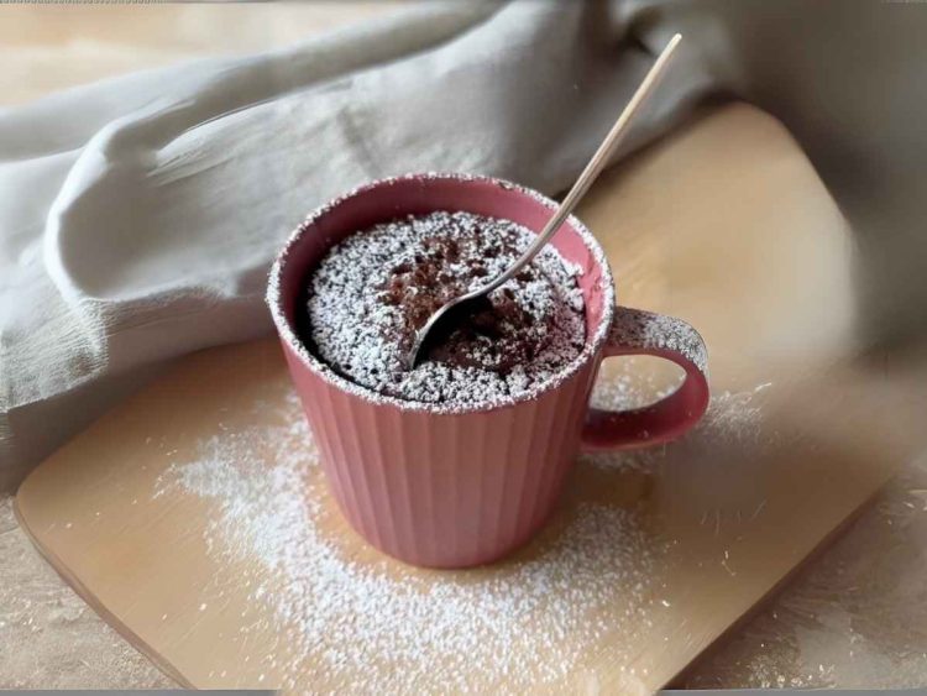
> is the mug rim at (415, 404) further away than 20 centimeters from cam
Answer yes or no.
yes
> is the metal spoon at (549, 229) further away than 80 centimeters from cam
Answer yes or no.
no
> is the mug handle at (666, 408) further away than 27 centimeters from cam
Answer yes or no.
yes
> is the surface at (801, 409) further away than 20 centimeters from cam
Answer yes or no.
yes
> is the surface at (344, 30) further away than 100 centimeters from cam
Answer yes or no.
no
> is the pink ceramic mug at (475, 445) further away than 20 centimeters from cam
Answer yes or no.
yes
